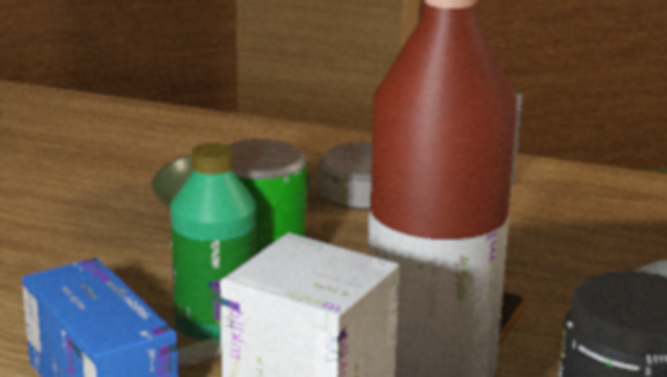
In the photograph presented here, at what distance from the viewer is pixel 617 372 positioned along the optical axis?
0.80 metres

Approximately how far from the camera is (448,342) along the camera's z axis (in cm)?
88.0

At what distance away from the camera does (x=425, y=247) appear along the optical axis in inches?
33.55

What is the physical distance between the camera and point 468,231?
0.85 m
